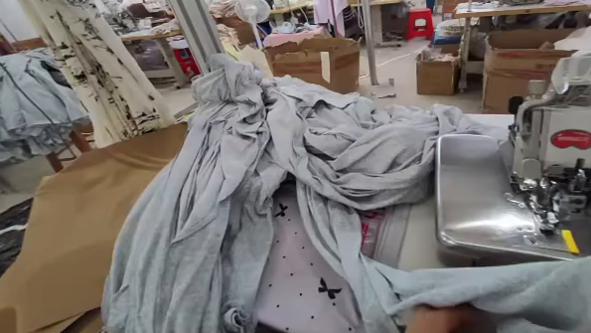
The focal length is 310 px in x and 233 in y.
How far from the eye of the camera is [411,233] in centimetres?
46.7

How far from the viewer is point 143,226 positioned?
0.492 meters

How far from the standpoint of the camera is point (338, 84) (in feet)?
6.944

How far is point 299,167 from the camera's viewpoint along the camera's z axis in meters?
0.500

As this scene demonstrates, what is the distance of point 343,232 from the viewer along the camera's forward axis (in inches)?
17.42

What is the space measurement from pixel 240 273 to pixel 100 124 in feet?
1.539

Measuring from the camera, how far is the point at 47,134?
179.1cm

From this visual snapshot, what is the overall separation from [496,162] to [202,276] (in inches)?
15.79

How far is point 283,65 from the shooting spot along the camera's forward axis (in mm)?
2051

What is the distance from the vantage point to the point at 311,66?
193.9cm

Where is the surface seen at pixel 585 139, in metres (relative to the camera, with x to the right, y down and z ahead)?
(0.254, -0.028, 0.254)

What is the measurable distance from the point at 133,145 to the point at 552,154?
80.9cm

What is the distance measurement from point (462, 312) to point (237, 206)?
13.40 inches

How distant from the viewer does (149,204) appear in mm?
515

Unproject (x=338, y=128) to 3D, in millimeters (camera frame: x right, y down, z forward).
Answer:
(73, -84, 526)

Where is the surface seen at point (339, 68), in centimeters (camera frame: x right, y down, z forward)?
(30.3, -87.8, 201.4)
